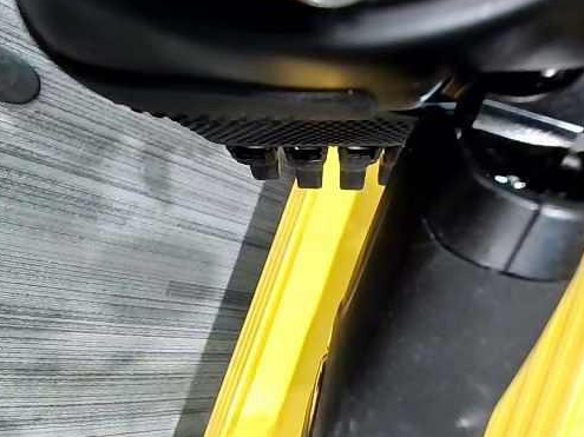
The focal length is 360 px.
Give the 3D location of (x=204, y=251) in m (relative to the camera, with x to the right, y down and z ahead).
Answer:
(-0.148, 0.058, 0.648)

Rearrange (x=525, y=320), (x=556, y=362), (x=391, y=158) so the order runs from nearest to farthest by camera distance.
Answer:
(x=525, y=320), (x=391, y=158), (x=556, y=362)

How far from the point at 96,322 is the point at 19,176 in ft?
0.771

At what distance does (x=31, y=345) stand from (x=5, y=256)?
13.5 cm

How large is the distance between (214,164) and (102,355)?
0.346 meters

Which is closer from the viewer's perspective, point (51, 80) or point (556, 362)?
point (556, 362)

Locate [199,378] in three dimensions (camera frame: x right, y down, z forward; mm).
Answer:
(-165, 295, 693)

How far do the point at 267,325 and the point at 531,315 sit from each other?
49.7 centimetres

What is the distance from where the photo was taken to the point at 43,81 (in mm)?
507

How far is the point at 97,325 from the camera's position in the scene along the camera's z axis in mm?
595

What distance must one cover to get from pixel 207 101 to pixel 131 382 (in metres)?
0.689

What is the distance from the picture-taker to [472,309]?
2.66 inches

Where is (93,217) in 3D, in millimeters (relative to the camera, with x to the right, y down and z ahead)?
(-283, -2, 563)

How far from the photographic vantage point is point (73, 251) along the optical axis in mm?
561

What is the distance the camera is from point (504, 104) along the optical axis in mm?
62

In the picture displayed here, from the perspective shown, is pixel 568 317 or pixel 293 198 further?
pixel 293 198

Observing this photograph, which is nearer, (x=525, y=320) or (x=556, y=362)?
(x=525, y=320)

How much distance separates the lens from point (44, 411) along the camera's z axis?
23.14 inches

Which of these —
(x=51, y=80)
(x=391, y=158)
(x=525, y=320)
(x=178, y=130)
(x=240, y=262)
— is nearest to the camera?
(x=525, y=320)

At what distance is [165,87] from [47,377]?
0.669 metres

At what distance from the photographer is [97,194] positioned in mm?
558

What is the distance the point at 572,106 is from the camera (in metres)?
0.059

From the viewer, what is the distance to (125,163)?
0.566 m
